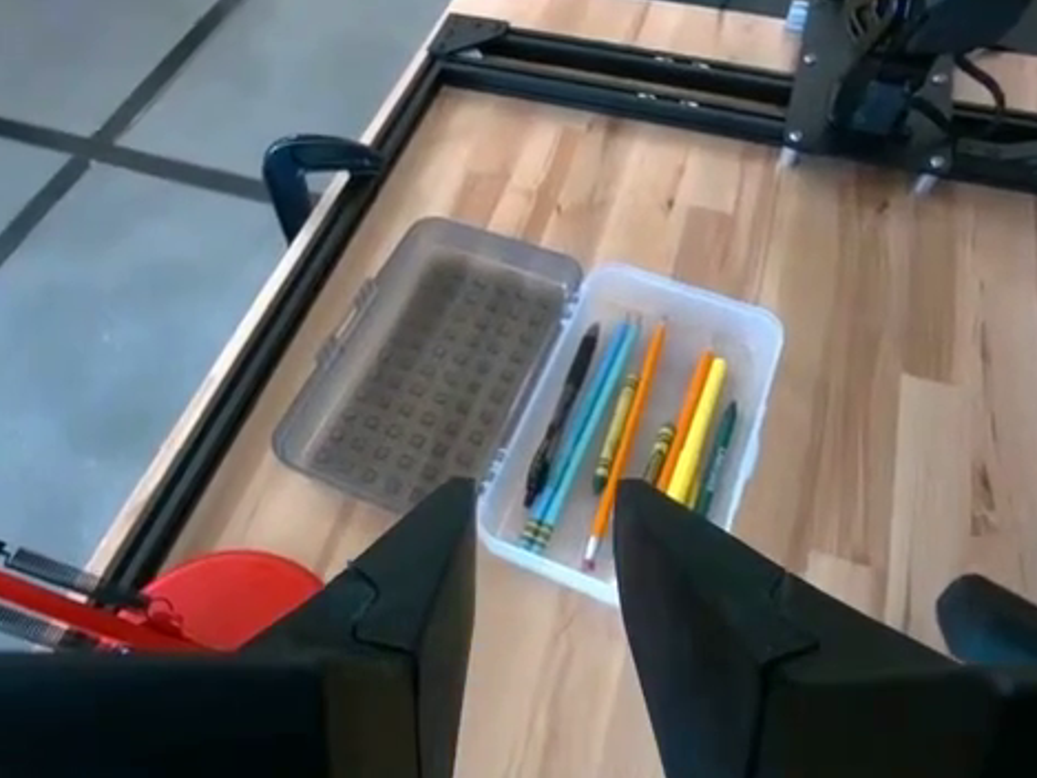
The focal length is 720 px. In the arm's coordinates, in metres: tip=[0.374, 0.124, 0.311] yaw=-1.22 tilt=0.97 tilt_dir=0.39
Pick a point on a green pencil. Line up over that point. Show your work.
Green pencil: pixel (732, 409)
Going straight down, the gripper lands: below the picture
Error right in the picture ≈ 0.131 m
Error up in the picture ≈ 0.214 m
Picture right, in the arm's axes = (cos(yaw), sin(yaw)) = (cos(-1.22), sin(-1.22)) = (0.344, -0.939)
Picture up, in the arm's axes = (-sin(yaw), cos(yaw)) = (0.939, 0.344)
Move = error right × picture right + error up × picture up = 0.131 × (0.344, -0.939) + 0.214 × (0.939, 0.344) = (0.246, -0.049) m
New position = tip + move = (0.374, 0.124) + (0.246, -0.049) = (0.620, 0.075) m
Length of the move = √(0.246² + (-0.049)²) = 0.251 m
Lined up already (within 0.02 m)? 0.251 ≥ 0.02, so no
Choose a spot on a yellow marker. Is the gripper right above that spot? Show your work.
Yellow marker: pixel (693, 445)
Going straight down, the gripper lands: below the picture
Error right in the picture ≈ 0.100 m
Error up in the picture ≈ 0.187 m
Picture right, in the arm's axes = (cos(yaw), sin(yaw)) = (cos(-1.22), sin(-1.22)) = (0.344, -0.939)
Picture up, in the arm's axes = (-sin(yaw), cos(yaw)) = (0.939, 0.344)
Move = error right × picture right + error up × picture up = 0.100 × (0.344, -0.939) + 0.187 × (0.939, 0.344) = (0.210, -0.030) m
New position = tip + move = (0.374, 0.124) + (0.210, -0.030) = (0.584, 0.094) m
Length of the move = √(0.210² + (-0.030)²) = 0.212 m
Lined up (within 0.02 m)? 0.212 ≥ 0.02, so no
